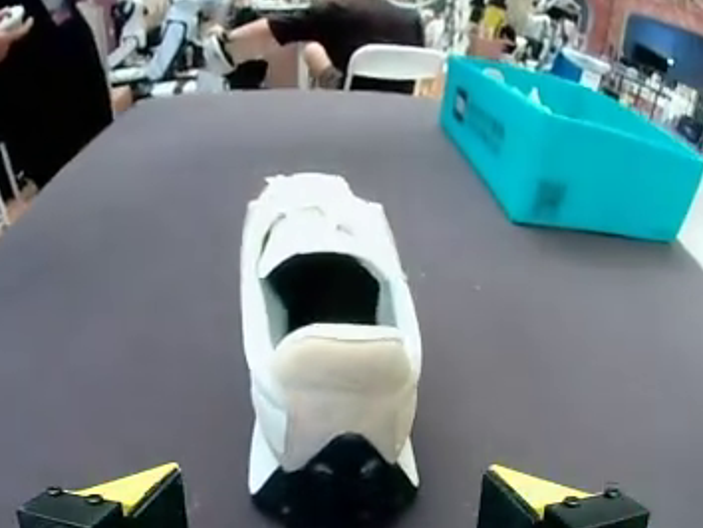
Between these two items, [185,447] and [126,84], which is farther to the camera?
[126,84]

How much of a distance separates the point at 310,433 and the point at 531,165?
39.9 cm

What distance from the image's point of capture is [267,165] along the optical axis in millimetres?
547

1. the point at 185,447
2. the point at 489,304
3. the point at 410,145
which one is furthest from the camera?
the point at 410,145

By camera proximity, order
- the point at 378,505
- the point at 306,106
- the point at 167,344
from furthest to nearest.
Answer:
the point at 306,106
the point at 167,344
the point at 378,505

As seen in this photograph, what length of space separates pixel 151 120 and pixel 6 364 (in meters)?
0.62

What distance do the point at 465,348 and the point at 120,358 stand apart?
261 millimetres

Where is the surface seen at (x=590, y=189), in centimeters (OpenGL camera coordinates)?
(28.8, 9.8, -44.3)

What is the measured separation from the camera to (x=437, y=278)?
372 millimetres

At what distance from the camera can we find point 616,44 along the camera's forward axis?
4.93 metres

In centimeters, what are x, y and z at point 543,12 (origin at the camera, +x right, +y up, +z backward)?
(259.8, 352.3, -454.3)

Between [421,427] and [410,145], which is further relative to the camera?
[410,145]

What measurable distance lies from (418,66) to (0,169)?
2.38 meters

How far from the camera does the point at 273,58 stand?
2257 millimetres

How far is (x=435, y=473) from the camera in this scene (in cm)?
22.0

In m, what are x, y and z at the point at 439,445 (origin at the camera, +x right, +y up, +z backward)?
(0.056, -0.110, -0.236)

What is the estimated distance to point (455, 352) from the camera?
0.986 feet

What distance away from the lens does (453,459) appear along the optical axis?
228 mm

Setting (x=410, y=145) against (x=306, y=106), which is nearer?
(x=410, y=145)

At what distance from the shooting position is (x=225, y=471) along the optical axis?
0.691ft

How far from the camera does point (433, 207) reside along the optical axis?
1.576ft

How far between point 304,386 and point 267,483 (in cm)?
8.0

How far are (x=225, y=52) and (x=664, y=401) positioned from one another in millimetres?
2143
